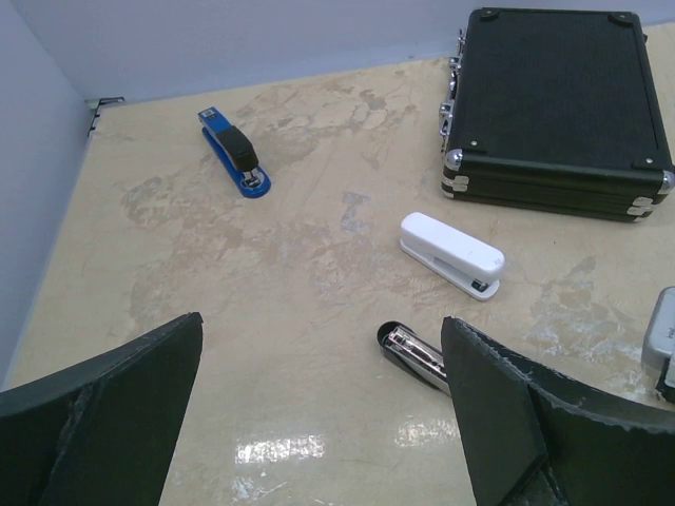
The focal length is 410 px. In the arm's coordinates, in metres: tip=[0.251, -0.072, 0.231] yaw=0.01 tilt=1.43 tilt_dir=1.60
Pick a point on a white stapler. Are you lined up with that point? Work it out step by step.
White stapler: pixel (465, 260)
Spot straight below the gripper: (364, 437)
Offset right in the picture ~ 0.095 m
Offset up in the picture ~ 0.133 m
Picture right, in the arm's axes = (cos(yaw), sin(yaw)) = (cos(0.01), sin(0.01)) = (1.000, 0.010)
Picture up, in the arm's axes = (-sin(yaw), cos(yaw)) = (-0.010, 1.000)
Move = offset right * picture right + offset up * picture up = 0.095 * (1.000, 0.010) + 0.133 * (-0.010, 1.000) = (0.094, 0.134) m
New position = tip + move = (0.251, -0.072) + (0.094, 0.134) = (0.345, 0.062) m
Length of the move = sqrt(0.094**2 + 0.134**2) = 0.164 m
Lined up (within 0.02 m)? 0.164 >= 0.02, so no
